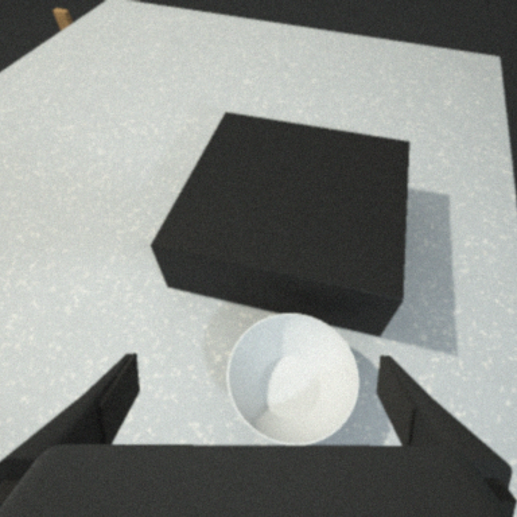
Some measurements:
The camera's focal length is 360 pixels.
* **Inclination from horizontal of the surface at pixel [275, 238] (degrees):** 0°
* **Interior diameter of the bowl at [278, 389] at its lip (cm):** 9.2 centimetres
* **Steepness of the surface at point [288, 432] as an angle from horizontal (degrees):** 55°
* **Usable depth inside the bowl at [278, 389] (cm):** 3.2 centimetres
